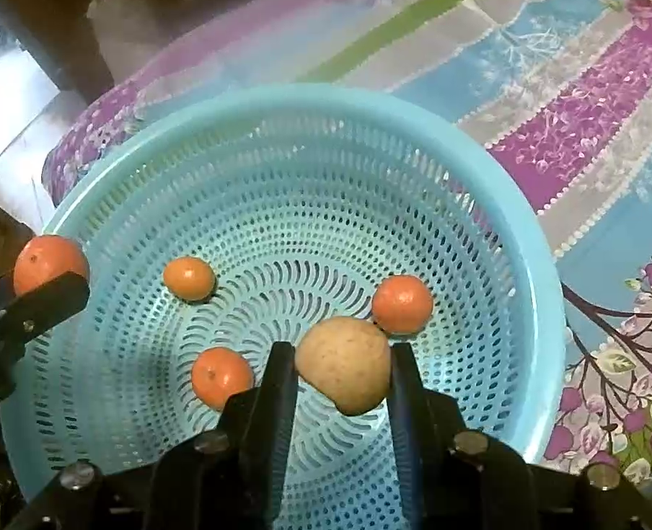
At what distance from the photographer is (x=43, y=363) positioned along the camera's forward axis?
10.36 inches

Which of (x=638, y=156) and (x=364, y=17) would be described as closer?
(x=638, y=156)

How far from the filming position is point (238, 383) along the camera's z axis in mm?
290

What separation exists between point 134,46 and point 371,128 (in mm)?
1196

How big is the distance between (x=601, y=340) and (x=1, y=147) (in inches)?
90.16

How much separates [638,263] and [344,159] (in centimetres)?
24.9

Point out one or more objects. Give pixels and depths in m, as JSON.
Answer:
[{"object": "yellowish pear", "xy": [345, 373], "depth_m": 0.112}, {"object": "light blue perforated basket", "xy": [494, 226], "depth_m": 0.237}]

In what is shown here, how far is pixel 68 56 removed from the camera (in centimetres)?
113.4

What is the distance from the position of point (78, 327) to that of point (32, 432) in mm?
98

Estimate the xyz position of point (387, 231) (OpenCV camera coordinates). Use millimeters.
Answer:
(47, -26, 339)

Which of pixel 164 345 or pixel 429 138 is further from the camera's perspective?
pixel 164 345

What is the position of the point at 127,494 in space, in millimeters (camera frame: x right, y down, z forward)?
(-38, 44, 70)

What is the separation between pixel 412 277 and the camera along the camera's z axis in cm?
29.9

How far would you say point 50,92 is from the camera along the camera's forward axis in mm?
1689

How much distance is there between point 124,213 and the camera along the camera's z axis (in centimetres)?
32.6

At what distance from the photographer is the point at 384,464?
0.890 feet

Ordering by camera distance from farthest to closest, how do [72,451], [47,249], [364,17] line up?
[364,17], [72,451], [47,249]

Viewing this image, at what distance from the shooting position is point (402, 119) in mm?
276
